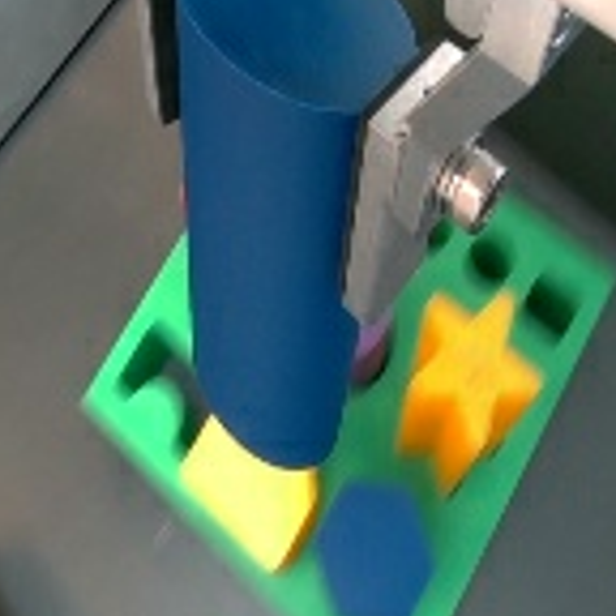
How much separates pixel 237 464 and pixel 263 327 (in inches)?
8.06

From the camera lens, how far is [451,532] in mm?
375

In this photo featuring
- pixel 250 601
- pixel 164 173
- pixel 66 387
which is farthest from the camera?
pixel 164 173

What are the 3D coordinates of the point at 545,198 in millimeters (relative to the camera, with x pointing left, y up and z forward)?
(-161, 56, 470)

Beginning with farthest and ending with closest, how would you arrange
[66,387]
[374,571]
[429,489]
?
[66,387] > [429,489] > [374,571]

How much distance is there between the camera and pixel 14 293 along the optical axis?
483 millimetres

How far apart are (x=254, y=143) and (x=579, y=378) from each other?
373 millimetres

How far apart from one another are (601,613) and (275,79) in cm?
37.9

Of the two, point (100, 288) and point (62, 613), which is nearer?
point (62, 613)

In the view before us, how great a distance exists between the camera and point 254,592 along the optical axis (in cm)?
42.1

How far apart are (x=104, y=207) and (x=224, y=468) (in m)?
0.225

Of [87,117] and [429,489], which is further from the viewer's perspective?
[87,117]

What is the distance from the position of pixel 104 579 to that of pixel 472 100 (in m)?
0.396

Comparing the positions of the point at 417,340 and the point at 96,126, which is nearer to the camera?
the point at 417,340

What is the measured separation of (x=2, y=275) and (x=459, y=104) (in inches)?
18.20

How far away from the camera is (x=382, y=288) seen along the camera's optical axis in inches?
5.02

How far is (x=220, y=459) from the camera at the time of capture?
13.43 inches

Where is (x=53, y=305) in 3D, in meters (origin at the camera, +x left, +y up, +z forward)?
(0.188, 0.001, 0.478)

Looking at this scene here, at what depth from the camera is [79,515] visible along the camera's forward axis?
440mm

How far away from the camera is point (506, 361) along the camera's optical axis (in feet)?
0.966

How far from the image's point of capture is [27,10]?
508 millimetres

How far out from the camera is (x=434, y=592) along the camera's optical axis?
0.368 m

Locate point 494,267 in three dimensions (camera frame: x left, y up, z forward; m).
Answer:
(-0.118, 0.020, 0.440)
